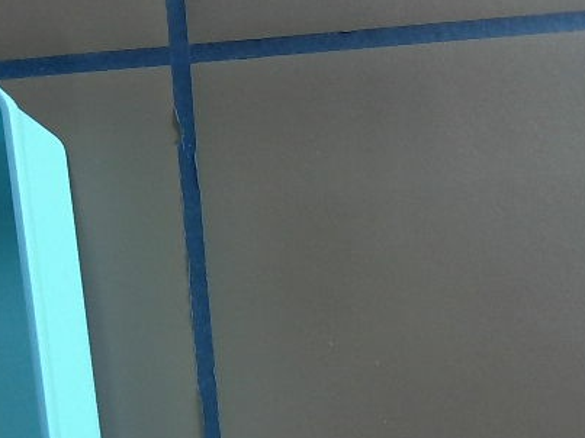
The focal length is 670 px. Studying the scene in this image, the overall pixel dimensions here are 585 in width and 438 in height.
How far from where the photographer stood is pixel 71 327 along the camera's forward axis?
319 mm

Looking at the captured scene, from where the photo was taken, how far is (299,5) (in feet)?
1.186

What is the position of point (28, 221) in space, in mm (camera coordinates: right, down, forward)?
(-104, 1, 258)

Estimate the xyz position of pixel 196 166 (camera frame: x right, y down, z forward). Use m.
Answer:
(-0.052, -0.029, 0.360)

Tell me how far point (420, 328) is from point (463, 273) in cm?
3.8

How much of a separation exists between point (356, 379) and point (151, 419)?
11.3 centimetres

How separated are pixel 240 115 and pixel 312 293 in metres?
0.104

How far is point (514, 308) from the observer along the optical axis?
37.0 cm

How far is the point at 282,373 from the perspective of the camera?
36.4 centimetres

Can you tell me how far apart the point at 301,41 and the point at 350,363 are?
176 mm

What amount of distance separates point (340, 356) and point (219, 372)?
66 millimetres

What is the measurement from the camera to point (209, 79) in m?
0.359

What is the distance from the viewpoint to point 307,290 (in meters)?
0.364

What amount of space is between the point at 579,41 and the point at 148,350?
0.942 ft

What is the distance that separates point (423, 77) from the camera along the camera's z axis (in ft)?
1.200

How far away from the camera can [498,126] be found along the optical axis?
14.50 inches

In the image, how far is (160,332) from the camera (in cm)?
36.0

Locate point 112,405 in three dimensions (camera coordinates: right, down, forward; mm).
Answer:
(-97, 101, 359)
